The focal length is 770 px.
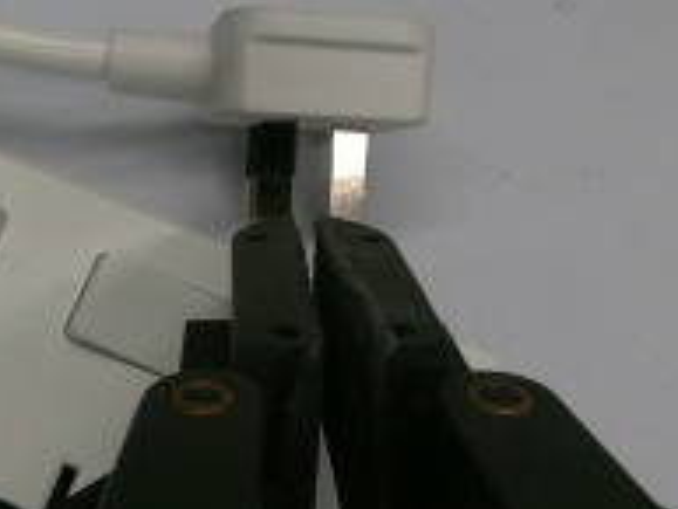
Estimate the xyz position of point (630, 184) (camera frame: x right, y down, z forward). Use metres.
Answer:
(0.061, -0.015, 0.169)

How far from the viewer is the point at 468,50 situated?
171 mm

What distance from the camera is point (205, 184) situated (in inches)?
5.67

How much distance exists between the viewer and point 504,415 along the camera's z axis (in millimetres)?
73

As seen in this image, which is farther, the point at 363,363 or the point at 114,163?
the point at 114,163

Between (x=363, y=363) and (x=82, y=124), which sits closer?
(x=363, y=363)

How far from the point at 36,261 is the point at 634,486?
0.081 meters

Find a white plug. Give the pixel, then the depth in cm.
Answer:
[324,64], 12.0 cm

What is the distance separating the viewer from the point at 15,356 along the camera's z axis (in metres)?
0.101

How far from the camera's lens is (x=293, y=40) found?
0.118 m

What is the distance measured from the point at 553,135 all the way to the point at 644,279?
0.035 metres

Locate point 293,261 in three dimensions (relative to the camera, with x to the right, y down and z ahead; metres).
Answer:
(-0.006, 0.001, 0.096)

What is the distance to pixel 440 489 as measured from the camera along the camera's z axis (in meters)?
0.073

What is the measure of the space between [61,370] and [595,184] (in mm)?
117

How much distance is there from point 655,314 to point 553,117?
4.6 cm

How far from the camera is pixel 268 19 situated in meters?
0.117

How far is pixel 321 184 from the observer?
14.2 centimetres

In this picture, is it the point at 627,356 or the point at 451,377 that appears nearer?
the point at 451,377
